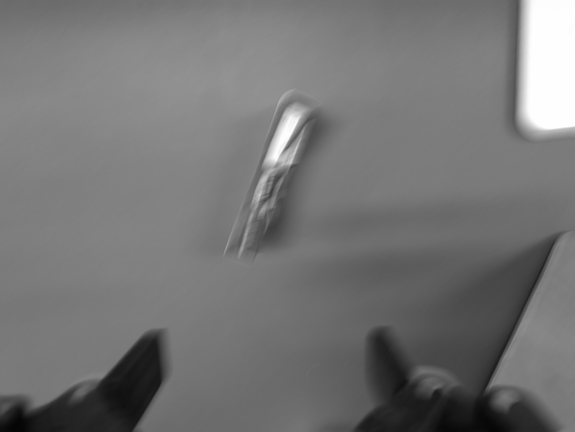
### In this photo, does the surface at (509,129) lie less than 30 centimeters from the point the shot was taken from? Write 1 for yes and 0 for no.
0

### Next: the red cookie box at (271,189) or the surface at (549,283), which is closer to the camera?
The red cookie box at (271,189), by the look of it.

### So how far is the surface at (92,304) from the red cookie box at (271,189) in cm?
Close to 40.6 centimeters.

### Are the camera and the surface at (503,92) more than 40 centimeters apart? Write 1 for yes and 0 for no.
1

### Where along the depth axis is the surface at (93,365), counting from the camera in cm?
About 64.0 centimeters.

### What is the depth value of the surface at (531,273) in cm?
It's 55.2 centimeters away.

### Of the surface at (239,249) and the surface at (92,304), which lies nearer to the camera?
That's the surface at (239,249).

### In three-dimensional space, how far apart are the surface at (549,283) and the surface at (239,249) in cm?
Around 46.7 centimeters.

